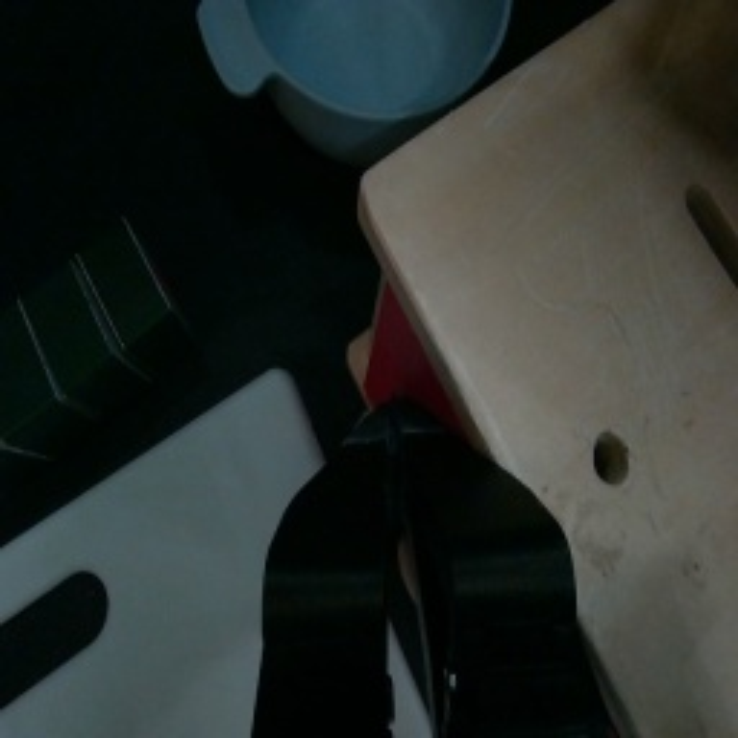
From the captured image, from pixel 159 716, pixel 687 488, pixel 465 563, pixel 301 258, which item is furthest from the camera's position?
pixel 301 258

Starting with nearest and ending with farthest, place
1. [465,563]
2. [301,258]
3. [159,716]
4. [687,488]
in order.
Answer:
[465,563], [687,488], [159,716], [301,258]

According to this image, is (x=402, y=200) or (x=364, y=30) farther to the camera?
(x=364, y=30)

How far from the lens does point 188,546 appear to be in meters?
0.192

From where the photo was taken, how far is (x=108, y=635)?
18.2cm

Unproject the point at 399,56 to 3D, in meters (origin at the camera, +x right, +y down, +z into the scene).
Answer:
(0.015, -0.129, 0.250)

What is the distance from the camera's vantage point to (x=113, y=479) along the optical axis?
0.195 meters

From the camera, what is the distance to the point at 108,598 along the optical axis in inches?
7.29

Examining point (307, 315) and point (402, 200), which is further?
point (307, 315)

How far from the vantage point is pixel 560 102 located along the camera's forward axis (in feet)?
0.387

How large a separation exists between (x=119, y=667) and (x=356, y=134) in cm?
19.2

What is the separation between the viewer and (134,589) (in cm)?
18.7

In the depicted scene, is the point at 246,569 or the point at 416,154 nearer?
the point at 416,154

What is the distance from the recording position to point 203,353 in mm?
212

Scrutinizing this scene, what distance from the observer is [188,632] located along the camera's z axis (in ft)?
0.607

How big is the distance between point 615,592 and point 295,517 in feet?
0.219

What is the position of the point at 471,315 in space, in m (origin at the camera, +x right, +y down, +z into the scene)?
(0.023, -0.009, 0.102)

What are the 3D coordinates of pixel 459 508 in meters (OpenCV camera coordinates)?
(0.016, 0.020, 0.084)

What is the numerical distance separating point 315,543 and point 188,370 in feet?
0.507

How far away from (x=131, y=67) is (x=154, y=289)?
12.2cm

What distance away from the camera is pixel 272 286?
0.222 meters

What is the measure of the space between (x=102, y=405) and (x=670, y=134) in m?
0.214

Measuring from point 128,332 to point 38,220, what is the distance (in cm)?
8.9
